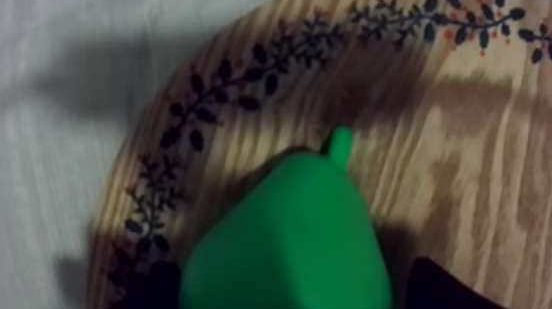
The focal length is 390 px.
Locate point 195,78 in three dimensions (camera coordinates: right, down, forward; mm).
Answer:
(-29, -28, 138)

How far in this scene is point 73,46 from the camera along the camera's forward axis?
15.5cm

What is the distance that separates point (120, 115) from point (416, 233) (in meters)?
0.131

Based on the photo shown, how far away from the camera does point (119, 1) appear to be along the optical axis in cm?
15.2

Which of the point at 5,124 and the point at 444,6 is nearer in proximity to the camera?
the point at 444,6

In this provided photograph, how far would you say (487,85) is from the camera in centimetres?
13.4

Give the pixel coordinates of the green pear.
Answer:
(292, 251)

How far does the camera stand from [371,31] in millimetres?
133

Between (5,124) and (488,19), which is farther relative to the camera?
(5,124)

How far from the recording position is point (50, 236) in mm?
164

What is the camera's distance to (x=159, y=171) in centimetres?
14.1

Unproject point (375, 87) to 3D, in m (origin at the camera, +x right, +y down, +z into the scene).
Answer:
(0.036, -0.024, 0.137)

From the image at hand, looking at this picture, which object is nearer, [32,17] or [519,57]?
[519,57]

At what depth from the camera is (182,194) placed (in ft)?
0.464

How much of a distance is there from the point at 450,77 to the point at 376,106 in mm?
32

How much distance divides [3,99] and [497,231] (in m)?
0.239

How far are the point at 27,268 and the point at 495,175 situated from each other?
0.227 metres

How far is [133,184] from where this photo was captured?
14.2 centimetres
